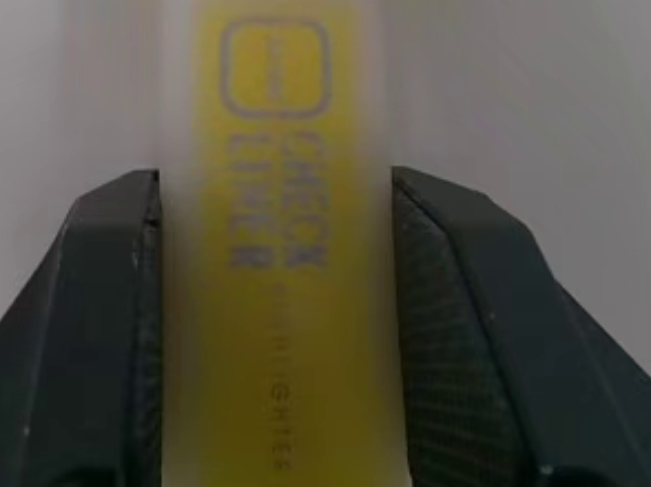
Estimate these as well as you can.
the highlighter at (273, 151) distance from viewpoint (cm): 9
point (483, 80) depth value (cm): 11
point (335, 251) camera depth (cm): 9
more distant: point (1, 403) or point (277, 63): point (277, 63)
